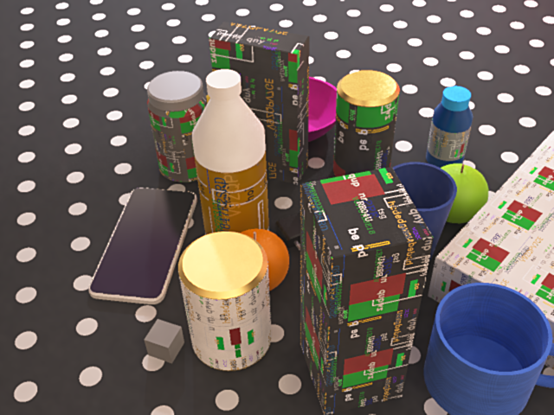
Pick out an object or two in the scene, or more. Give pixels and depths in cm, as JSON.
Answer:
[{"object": "phone", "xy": [144, 246], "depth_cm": 70.5}, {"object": "bottle", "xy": [230, 159], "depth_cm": 61.0}]

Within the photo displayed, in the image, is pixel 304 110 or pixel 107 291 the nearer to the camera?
pixel 107 291

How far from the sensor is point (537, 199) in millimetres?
671

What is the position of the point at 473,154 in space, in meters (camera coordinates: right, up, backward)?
(0.239, 0.065, -0.815)

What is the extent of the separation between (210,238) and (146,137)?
12.83 inches

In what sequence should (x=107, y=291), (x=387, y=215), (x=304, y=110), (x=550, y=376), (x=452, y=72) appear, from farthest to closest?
1. (x=452, y=72)
2. (x=304, y=110)
3. (x=107, y=291)
4. (x=550, y=376)
5. (x=387, y=215)

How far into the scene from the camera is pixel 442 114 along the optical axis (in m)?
0.75

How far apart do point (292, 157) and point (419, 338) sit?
250 millimetres

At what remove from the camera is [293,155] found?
29.64 inches

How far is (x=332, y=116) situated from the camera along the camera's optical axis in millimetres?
845

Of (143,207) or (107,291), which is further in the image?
(143,207)

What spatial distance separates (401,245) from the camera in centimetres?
43.9

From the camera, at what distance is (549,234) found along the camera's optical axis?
0.64 m

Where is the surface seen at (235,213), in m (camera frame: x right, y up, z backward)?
(-0.041, -0.006, -0.657)

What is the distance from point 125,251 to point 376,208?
0.33m

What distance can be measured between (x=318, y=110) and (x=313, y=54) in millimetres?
154

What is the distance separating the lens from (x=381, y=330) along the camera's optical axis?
50.2 centimetres

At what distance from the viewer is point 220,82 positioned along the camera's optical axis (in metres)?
0.59
